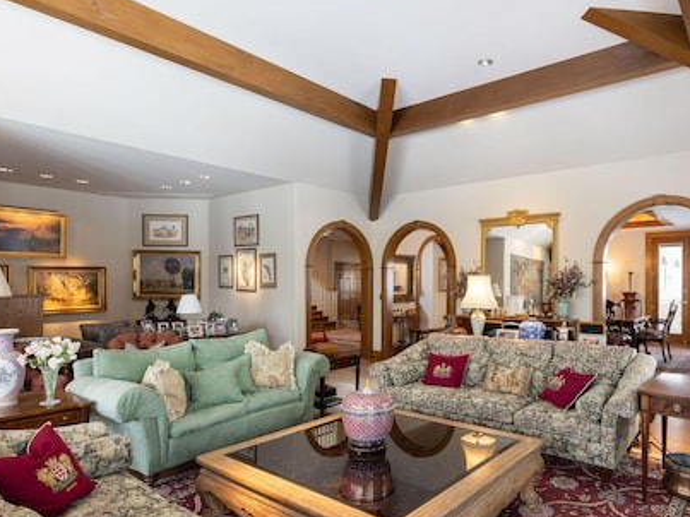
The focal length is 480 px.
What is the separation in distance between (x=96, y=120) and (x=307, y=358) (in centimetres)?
317

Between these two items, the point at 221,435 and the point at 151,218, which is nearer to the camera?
the point at 221,435

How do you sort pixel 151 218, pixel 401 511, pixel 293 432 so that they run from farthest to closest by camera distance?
pixel 151 218 > pixel 293 432 > pixel 401 511

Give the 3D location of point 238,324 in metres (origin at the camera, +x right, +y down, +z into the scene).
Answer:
(-1.72, 1.14, 8.40)

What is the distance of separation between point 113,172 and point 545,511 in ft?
21.6

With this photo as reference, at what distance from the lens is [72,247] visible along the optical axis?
27.9 feet

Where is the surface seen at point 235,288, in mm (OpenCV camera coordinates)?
(-1783, 541, 8517)

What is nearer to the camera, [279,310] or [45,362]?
[45,362]

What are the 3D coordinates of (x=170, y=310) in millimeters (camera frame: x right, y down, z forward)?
(-2920, 939, 8804)

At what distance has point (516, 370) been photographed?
3789 mm

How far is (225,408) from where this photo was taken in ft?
12.2

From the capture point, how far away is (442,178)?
24.4ft

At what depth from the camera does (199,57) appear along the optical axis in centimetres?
444

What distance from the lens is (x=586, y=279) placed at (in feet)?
19.7

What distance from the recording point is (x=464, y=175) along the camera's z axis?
717 centimetres

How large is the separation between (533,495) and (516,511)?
0.46 feet

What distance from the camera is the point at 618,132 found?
5.29 meters

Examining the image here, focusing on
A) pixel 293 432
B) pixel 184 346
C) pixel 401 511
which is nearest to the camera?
pixel 401 511

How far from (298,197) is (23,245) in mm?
4099

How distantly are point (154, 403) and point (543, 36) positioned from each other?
414 cm

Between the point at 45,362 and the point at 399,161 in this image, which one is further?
the point at 399,161

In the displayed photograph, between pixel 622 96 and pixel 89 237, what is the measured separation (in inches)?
320

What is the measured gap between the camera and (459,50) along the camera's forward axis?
4.39 metres
